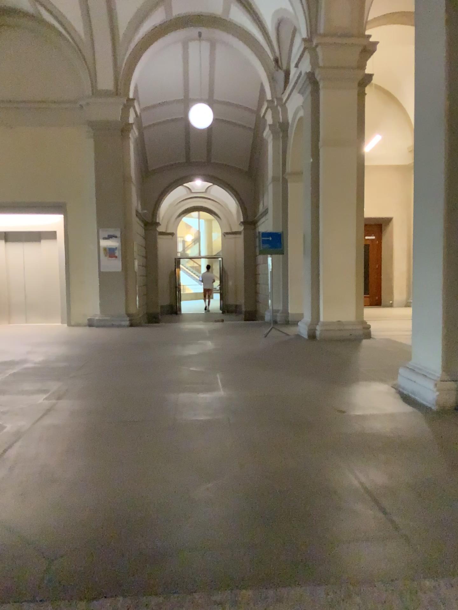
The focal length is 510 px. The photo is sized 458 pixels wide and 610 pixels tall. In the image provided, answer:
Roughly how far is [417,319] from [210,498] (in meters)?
2.71

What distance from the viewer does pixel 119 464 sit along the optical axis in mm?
2875

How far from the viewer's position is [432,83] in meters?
4.01

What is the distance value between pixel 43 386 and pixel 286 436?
8.44 ft

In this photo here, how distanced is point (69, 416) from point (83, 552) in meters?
1.94

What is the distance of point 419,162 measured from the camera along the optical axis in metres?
4.20

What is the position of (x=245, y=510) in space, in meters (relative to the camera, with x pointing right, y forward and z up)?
(0.07, 2.31, -0.94)

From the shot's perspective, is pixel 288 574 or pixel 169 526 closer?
pixel 288 574

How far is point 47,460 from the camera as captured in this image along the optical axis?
2.97 meters

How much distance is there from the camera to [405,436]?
10.8 ft

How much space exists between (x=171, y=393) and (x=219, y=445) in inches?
56.4

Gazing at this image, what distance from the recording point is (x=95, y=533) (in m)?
2.12

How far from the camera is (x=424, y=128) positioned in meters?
4.12

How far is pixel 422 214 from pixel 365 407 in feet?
5.42

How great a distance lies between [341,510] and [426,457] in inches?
35.1

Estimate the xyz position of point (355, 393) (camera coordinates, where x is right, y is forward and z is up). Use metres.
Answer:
(1.10, 4.43, -0.79)

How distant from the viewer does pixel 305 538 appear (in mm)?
2055

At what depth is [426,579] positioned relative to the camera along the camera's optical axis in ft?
5.87

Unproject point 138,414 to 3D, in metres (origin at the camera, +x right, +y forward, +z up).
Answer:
(-0.70, 3.86, -0.85)
